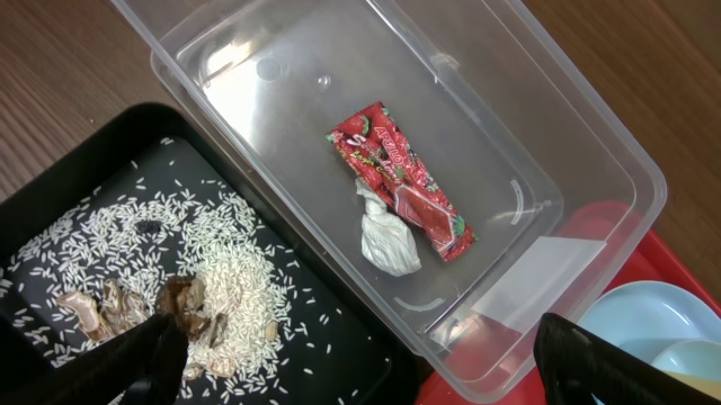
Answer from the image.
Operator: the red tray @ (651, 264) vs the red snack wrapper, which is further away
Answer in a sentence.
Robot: Between the red tray @ (651, 264) and the red snack wrapper, the greater distance from the camera belongs to the red tray.
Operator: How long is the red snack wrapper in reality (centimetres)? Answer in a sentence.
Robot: In real life, the red snack wrapper is about 13.4 cm long.
